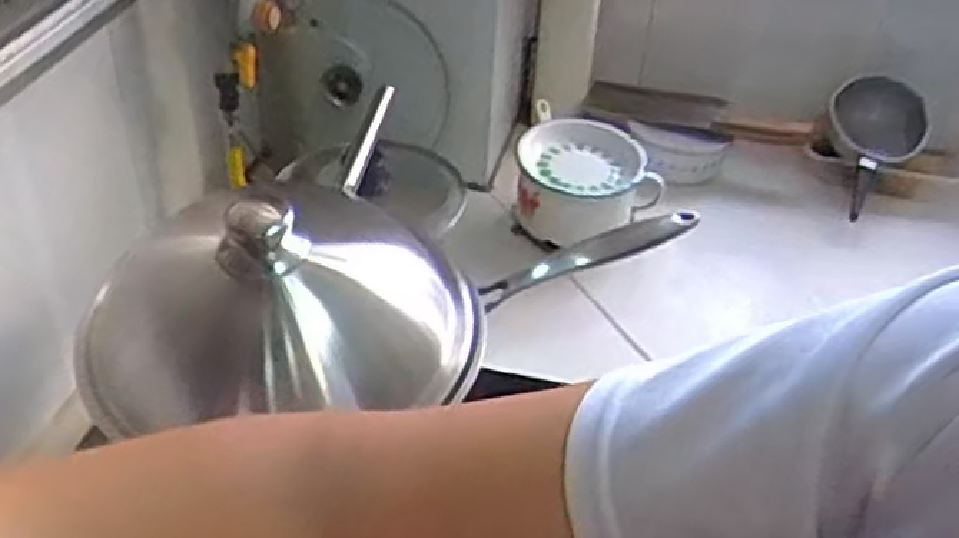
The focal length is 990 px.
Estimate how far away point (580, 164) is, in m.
1.13
